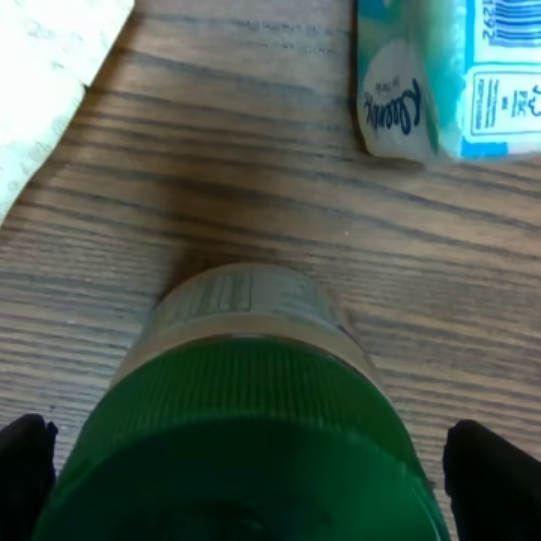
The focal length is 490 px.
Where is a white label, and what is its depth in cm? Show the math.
Position in the image: (513, 92)
Endpoints: (511, 66), (511, 142)
Size in pixels = 142 - 66 = 76 px
Real size: about 1.3 cm
Depth = focal length * real size / size in pixels = 490 * 1.3 / 76 = 8.4 cm
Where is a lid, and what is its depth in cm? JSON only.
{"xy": [245, 442], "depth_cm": 6.4}
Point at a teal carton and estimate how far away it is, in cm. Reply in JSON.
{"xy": [463, 60], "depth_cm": 8.3}
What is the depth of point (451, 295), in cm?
15.0
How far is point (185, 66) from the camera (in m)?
0.133
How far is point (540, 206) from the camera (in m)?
0.144
